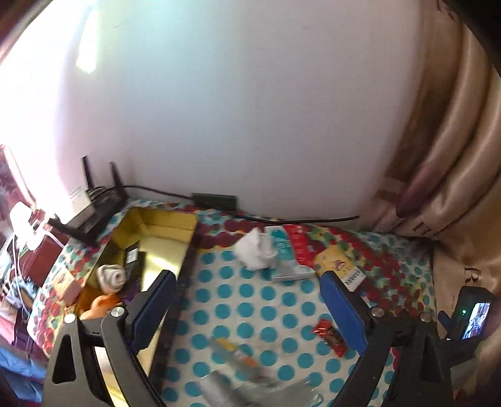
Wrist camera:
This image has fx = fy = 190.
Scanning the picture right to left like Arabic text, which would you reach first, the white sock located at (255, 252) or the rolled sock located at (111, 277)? the white sock
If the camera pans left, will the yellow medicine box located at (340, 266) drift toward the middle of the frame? no
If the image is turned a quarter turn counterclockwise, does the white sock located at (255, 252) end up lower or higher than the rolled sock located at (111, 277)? higher
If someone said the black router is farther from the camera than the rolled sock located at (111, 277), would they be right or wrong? right
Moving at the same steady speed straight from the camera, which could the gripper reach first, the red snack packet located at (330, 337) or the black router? the red snack packet
